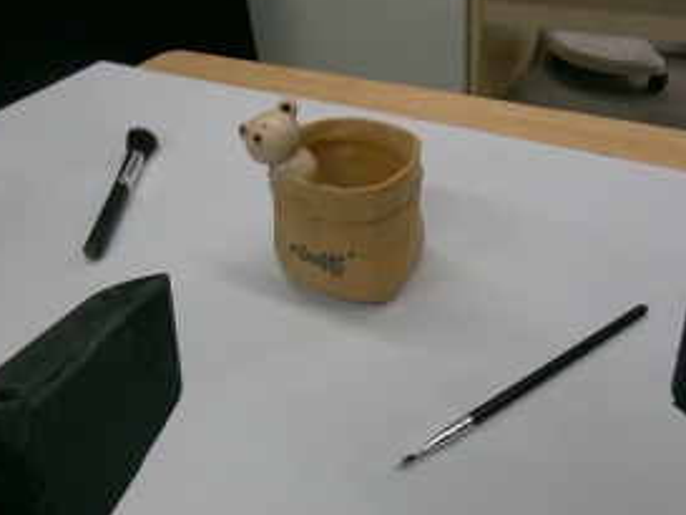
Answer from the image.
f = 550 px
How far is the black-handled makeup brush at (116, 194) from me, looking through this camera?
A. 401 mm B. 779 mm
A.
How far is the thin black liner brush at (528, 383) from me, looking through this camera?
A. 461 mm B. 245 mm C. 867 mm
B.
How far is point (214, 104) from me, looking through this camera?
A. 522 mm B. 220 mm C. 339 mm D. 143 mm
A.
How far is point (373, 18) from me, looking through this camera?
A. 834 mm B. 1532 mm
B.
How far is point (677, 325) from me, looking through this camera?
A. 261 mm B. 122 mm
A.
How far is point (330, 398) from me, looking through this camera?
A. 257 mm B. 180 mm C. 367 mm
A.
